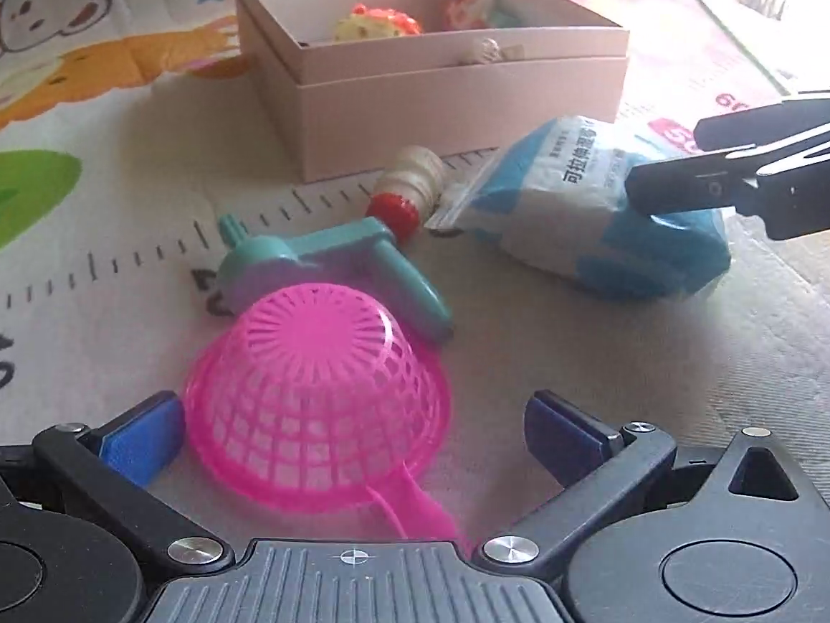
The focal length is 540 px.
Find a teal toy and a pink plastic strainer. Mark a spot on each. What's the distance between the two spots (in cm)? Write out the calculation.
Teal toy: at (344, 265), depth ~ 19.9 cm
Pink plastic strainer: at (319, 394), depth ~ 12.4 cm
Offset in the image plane ~ 3.1 cm
Depth offset = 19.9 - 12.4 = 7.5 cm
Total distance = sqrt(offset in the image plane**2 + depth offset**2) = sqrt(3.1**2 + 7.5**2) = 8.1 cm
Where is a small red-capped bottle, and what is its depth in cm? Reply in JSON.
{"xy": [412, 189], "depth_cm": 22.0}
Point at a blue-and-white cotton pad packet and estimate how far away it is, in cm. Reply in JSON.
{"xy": [602, 214], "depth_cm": 17.9}
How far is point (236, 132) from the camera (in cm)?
29.7
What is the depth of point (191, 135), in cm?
29.7
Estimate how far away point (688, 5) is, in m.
0.429
